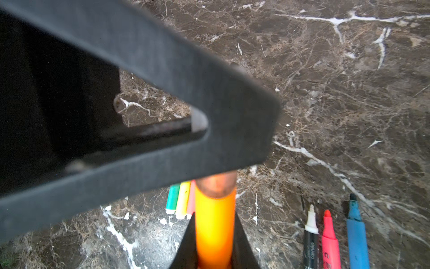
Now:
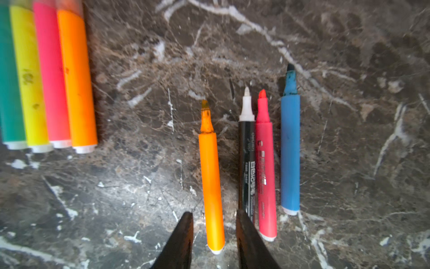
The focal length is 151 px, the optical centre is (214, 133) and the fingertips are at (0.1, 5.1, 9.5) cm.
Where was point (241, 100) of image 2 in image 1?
[307, 214]
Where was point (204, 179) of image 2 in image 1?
out of view
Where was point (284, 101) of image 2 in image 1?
[349, 223]
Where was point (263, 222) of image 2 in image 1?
out of view
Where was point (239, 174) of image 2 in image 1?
out of view
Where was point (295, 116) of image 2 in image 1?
[361, 240]
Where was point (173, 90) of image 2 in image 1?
[259, 195]
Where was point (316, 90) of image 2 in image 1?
[382, 218]
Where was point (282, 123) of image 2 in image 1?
[349, 242]
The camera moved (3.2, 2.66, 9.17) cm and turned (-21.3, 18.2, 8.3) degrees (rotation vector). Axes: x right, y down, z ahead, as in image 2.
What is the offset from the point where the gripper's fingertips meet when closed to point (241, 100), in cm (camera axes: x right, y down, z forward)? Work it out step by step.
Same point in image 1: (307, 214)
Lens distortion: small, but non-square pixels can throw off triangulation
Estimated depth ~ 13.6 cm
Right of the camera ~ 2.5 cm
Down from the camera ~ -2.8 cm
Offset = (right, down, depth) - fingertips = (2.5, -2.8, 13.6) - (0.1, 5.1, 9.5) = (2.4, -7.9, 4.1) cm
Is that point where the fingertips would close? no
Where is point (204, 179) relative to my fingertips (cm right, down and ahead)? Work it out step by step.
Same point in image 1: out of view, so can't triangulate
Estimated depth ~ 12.3 cm
Right of the camera ~ -0.8 cm
Down from the camera ~ 3.5 cm
Offset = (right, down, depth) - fingertips = (-0.8, 3.5, 12.3) - (0.1, 5.1, 9.5) = (-0.9, -1.6, 2.8) cm
Is that point where the fingertips would close? no
